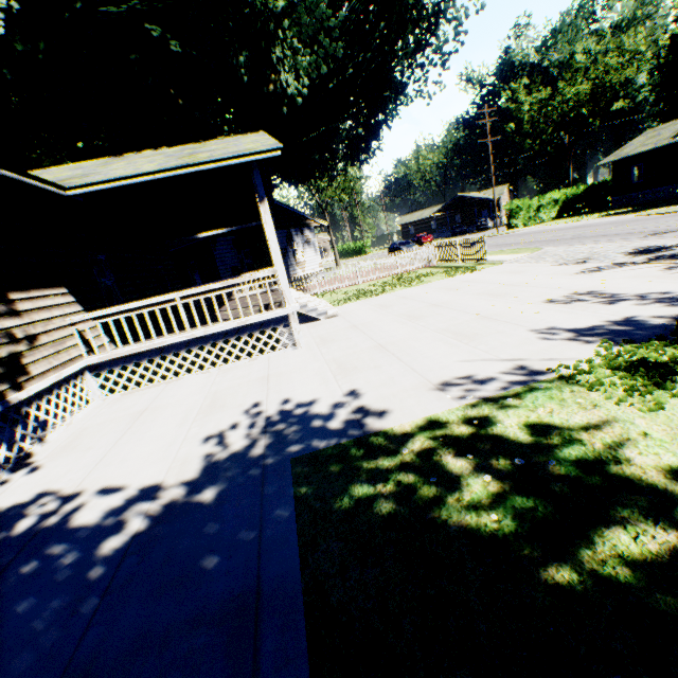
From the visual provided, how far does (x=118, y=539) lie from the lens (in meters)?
3.28

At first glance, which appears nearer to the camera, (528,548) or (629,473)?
(528,548)

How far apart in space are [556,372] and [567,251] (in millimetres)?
12005

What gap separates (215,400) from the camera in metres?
6.39

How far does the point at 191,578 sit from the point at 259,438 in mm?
2029

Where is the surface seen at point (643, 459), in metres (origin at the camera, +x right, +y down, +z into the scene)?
(2.50, 0.99, 2.78)

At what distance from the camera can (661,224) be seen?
1562 cm

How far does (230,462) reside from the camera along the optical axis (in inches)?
164

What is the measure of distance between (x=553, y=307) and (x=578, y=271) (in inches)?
156

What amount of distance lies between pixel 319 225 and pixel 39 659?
94.5 ft

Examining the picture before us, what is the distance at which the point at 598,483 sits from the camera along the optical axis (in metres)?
2.65

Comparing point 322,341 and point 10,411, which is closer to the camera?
point 10,411

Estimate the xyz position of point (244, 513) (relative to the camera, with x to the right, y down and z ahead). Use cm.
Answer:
(-91, 166, 324)

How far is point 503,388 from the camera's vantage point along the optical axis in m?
4.41

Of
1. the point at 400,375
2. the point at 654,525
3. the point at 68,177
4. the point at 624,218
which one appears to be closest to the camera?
the point at 654,525

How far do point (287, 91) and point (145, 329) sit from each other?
9812mm

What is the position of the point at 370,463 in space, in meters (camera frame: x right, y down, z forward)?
(0.33, 1.30, 3.54)

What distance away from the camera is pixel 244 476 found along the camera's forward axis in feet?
12.6

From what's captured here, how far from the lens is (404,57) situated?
1478 cm

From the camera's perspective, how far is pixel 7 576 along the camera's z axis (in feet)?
10.3

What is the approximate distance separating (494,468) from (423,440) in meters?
0.82

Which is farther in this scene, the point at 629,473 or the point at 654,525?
the point at 629,473

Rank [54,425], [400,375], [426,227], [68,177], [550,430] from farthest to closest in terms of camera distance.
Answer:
[426,227]
[68,177]
[54,425]
[400,375]
[550,430]
